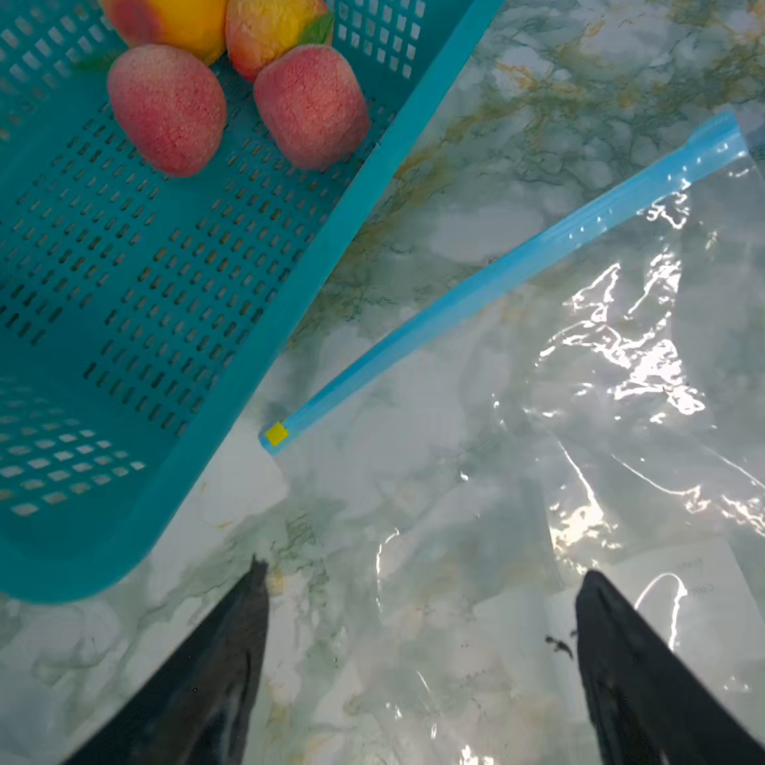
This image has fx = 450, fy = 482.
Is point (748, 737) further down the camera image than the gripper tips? Yes.
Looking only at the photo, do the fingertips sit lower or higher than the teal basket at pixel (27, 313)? In the photo, the fingertips appear lower than the teal basket at pixel (27, 313).
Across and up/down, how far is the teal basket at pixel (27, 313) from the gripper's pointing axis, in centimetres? To line the gripper up with the teal basket at pixel (27, 313) in its own frame, it should move 23.8 cm left and 2.1 cm down.
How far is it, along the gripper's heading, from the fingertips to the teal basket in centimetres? In the pointing direction, the distance still to close between the jaws and the teal basket is 19.0 cm.
